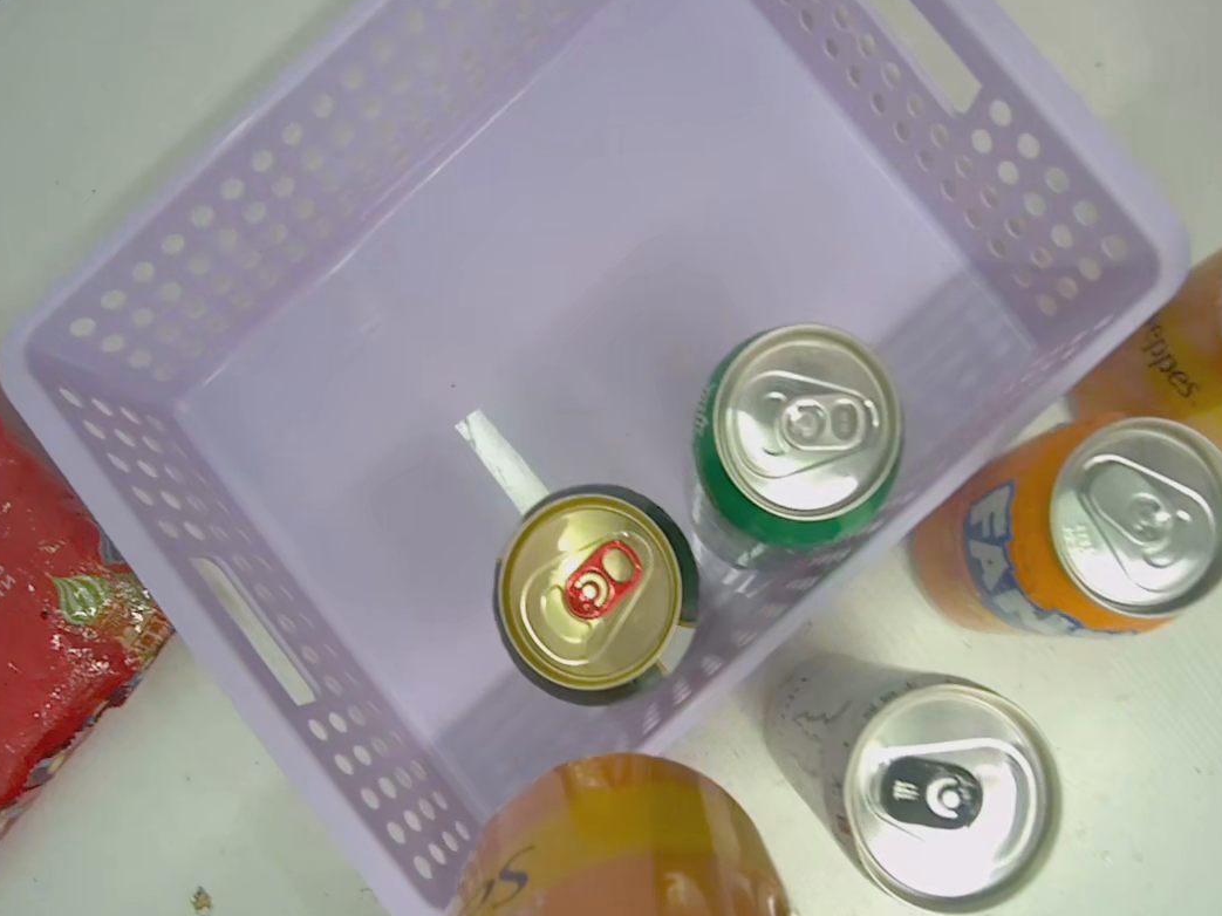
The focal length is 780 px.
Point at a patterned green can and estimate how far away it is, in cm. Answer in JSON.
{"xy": [801, 431], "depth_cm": 23.8}
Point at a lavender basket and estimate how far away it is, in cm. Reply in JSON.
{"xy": [684, 109], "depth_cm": 35.8}
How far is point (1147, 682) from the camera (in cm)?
33.4
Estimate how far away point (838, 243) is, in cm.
35.1
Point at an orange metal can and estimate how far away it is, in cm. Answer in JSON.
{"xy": [1090, 534], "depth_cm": 22.9}
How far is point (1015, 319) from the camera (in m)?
0.343
